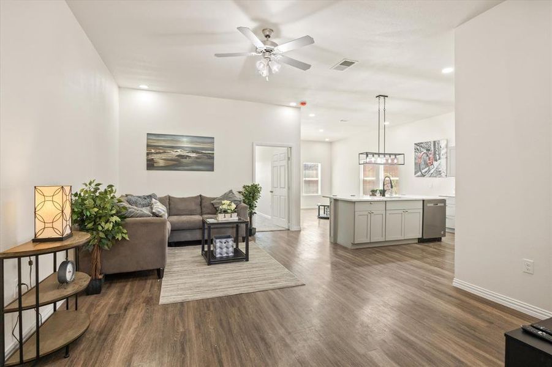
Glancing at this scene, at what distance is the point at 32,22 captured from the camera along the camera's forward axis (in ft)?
7.13

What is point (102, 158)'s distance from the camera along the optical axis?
14.3 ft

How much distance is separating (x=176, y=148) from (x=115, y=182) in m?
1.34

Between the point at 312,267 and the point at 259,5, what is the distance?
326 centimetres

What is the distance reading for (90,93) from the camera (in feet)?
12.1

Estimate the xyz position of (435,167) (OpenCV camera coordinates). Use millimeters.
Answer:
(4208, -411, 7332)

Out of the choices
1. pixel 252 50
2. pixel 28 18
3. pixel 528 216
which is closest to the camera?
pixel 28 18

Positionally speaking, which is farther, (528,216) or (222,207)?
(222,207)

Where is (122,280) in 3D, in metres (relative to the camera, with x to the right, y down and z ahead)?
(-1.86, 1.18, 3.39)

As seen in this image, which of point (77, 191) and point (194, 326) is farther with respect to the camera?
point (77, 191)

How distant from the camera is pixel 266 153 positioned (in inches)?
363

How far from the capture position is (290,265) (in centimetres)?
400

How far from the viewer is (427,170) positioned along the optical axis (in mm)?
7598

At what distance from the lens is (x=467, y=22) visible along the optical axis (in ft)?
10.2

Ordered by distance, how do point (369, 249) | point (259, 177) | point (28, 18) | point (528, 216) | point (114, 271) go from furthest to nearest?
1. point (259, 177)
2. point (369, 249)
3. point (114, 271)
4. point (528, 216)
5. point (28, 18)

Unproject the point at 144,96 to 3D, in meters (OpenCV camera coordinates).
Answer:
(-2.68, -1.77, 5.70)

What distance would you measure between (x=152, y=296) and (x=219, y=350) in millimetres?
1282

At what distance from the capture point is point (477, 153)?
3004 millimetres

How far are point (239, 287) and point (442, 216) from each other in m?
4.60

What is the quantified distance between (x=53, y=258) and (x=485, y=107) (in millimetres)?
4426

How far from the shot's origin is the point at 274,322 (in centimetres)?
238

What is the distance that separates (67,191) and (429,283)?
149 inches

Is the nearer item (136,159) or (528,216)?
(528,216)
